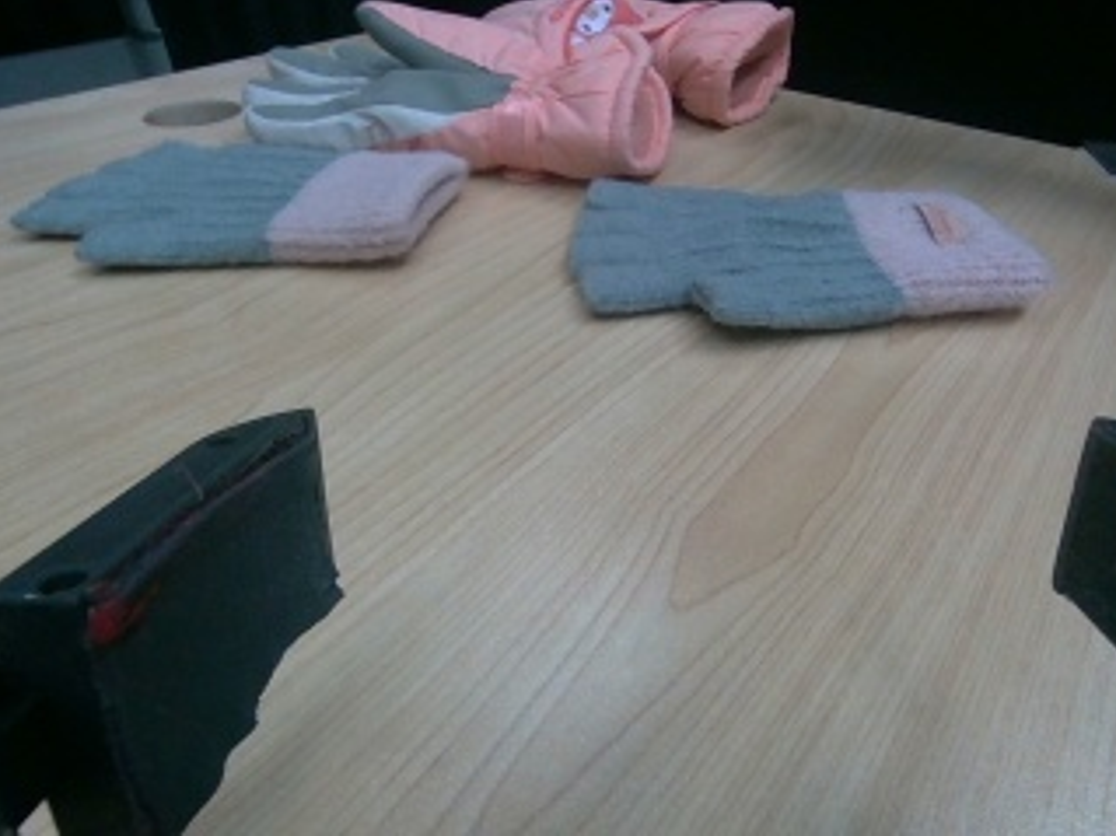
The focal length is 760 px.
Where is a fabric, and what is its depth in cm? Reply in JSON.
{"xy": [460, 92], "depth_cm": 33.2}
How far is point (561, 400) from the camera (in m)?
0.215
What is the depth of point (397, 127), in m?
0.329
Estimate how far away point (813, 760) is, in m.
0.133
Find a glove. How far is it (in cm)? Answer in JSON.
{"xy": [820, 260], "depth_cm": 26.0}
